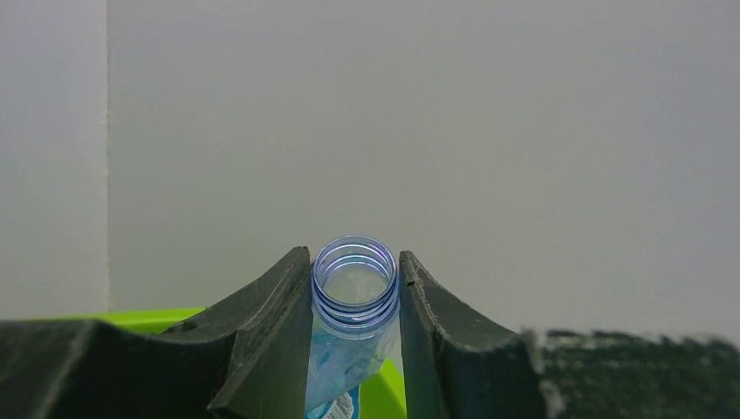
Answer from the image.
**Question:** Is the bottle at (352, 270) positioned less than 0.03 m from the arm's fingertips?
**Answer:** yes

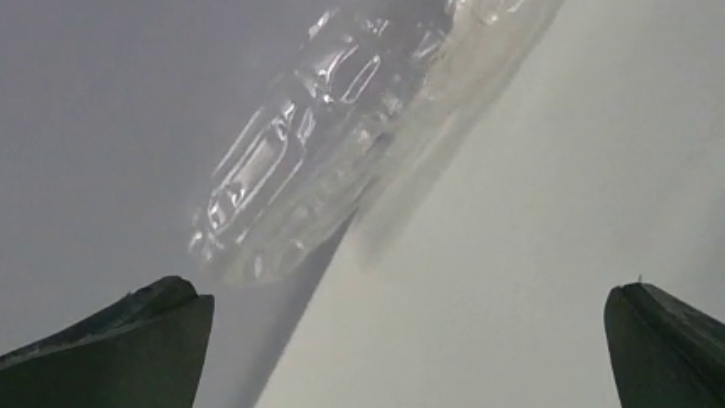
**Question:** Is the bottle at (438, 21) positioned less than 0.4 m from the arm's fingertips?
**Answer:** yes

